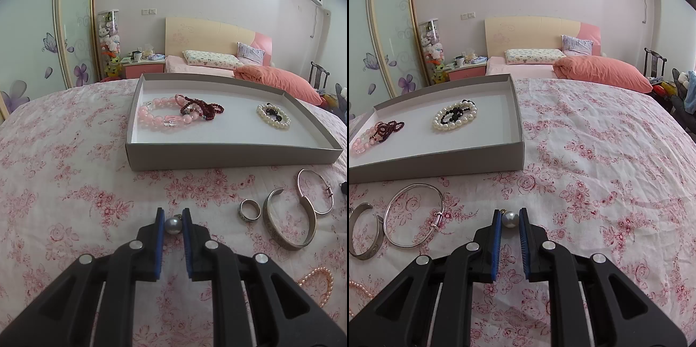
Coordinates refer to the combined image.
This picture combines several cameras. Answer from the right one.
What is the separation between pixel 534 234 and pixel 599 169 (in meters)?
0.110

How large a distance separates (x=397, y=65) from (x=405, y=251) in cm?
189.2

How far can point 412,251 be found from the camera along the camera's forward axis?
0.104 m

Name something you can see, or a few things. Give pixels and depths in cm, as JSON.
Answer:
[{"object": "white pearl earring", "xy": [510, 219], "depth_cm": 11.9}]

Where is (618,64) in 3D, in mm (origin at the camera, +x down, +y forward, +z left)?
(-797, 860, -725)

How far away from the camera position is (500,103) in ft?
0.803

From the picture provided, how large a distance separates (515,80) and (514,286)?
0.368 m

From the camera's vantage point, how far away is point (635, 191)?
0.144 meters

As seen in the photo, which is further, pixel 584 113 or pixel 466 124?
pixel 584 113

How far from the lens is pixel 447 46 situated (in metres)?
1.462

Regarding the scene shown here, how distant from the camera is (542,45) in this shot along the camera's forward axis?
1577mm

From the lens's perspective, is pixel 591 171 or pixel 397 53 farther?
pixel 397 53

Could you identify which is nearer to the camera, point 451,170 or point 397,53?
point 451,170

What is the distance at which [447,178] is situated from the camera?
153 millimetres

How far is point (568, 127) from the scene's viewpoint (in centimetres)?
20.8

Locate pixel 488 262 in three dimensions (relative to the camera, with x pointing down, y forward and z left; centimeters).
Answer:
(4.3, 6.9, 1.6)

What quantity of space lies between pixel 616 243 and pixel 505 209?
9.9 centimetres

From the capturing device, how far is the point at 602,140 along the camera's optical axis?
0.630ft
